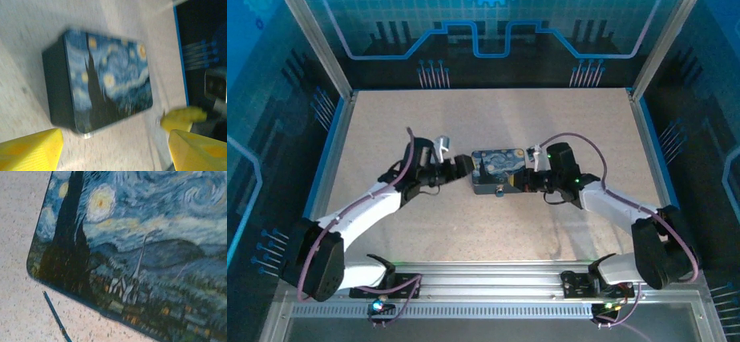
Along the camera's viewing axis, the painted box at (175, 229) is 0.13m out.
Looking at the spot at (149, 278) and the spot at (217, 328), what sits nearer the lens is the spot at (217, 328).
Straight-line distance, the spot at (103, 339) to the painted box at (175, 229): 0.14m.
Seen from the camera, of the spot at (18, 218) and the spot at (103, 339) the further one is the spot at (18, 218).
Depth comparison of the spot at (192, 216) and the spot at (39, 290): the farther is the spot at (39, 290).
